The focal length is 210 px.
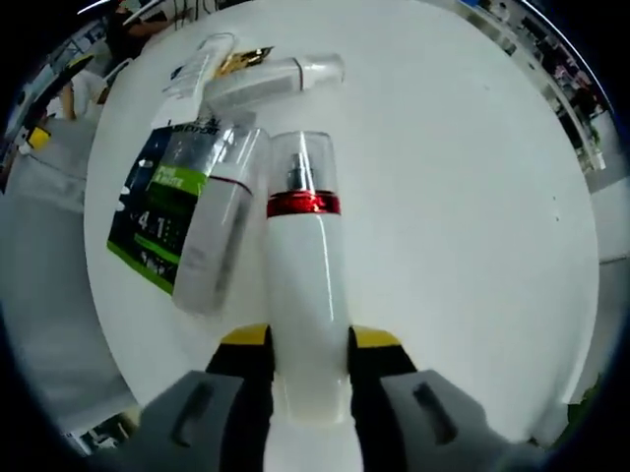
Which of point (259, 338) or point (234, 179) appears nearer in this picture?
point (259, 338)

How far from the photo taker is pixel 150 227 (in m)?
0.128

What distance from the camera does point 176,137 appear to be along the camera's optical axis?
0.142m

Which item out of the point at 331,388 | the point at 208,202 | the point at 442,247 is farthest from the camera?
the point at 442,247

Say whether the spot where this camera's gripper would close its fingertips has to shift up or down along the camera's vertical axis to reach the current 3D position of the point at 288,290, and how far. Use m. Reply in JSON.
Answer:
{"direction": "up", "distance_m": 0.029}

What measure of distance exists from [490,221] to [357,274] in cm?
13.5

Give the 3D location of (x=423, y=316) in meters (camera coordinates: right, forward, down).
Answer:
(0.078, 0.122, 0.057)

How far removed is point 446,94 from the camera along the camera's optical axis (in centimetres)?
15.5

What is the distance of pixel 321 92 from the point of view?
150 millimetres

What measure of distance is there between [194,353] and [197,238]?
0.092 metres

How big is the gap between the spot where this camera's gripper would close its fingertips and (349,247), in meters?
0.049

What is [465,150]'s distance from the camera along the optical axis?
143 millimetres

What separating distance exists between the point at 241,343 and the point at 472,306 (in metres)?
0.166

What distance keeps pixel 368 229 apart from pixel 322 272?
0.177 feet

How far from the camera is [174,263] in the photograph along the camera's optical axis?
0.412 feet

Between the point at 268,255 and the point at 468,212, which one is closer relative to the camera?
the point at 268,255

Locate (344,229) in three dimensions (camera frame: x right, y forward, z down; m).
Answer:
(0.020, 0.131, -0.003)

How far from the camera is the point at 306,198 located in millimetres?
96

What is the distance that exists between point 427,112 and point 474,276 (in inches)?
6.04

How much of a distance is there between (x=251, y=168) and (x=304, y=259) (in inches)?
2.50

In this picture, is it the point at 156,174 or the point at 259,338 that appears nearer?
the point at 259,338

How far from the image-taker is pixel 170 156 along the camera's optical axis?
0.138 meters

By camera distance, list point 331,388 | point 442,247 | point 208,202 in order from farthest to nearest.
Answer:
point 442,247
point 208,202
point 331,388

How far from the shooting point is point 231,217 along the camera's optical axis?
109 mm

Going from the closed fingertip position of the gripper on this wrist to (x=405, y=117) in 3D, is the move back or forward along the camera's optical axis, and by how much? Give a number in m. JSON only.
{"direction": "forward", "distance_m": 0.019}

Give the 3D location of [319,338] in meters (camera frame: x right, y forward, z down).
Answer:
(0.003, 0.088, 0.049)

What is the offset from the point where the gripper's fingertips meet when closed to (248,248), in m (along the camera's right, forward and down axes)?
(-0.053, 0.002, -0.047)
